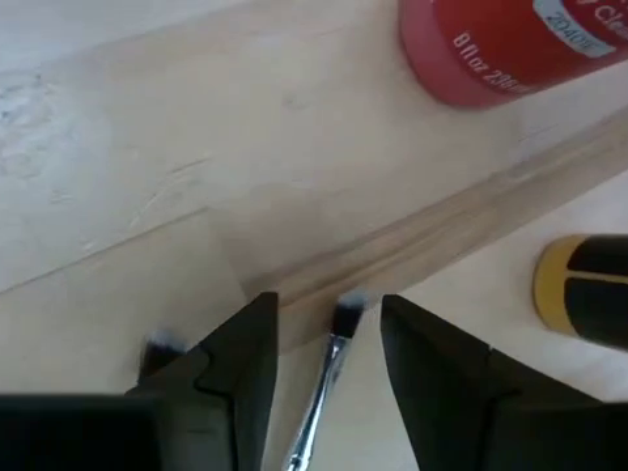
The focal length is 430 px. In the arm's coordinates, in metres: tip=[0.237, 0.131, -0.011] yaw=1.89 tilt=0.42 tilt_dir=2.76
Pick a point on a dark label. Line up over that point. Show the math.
Dark label: pixel (624, 295)
Where the gripper would land: (326, 304)
Error right in the picture ≈ 0.071 m
Error up in the picture ≈ 0.004 m
Picture right, in the arm's axes = (cos(yaw), sin(yaw)) = (cos(1.89), sin(1.89)) = (-0.314, 0.949)
Picture up, in the arm's axes = (-sin(yaw), cos(yaw)) = (-0.949, -0.314)
Move = error right * picture right + error up * picture up = 0.071 * (-0.314, 0.949) + 0.004 * (-0.949, -0.314) = (-0.026, 0.066) m
Goal = tip + move = (0.237, 0.131) + (-0.026, 0.066) = (0.211, 0.197) m
Length of the move = sqrt((-0.026)^2 + 0.066^2) = 0.071 m
Lined up before the move (within 0.02 m)? 0.071 >= 0.02, so no
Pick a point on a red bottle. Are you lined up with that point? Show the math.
Red bottle: pixel (501, 47)
Where the gripper would land: (326, 304)
Error right in the picture ≈ 0.030 m
Error up in the picture ≈ 0.061 m
Picture right, in the arm's axes = (cos(yaw), sin(yaw)) = (cos(1.89), sin(1.89)) = (-0.314, 0.949)
Picture up, in the arm's axes = (-sin(yaw), cos(yaw)) = (-0.949, -0.314)
Move = error right * picture right + error up * picture up = 0.030 * (-0.314, 0.949) + 0.061 * (-0.949, -0.314) = (-0.067, 0.009) m
Goal = tip + move = (0.237, 0.131) + (-0.067, 0.009) = (0.170, 0.140) m
Length of the move = sqrt((-0.067)^2 + 0.009^2) = 0.068 m
Lined up (within 0.02 m)? 0.068 >= 0.02, so no
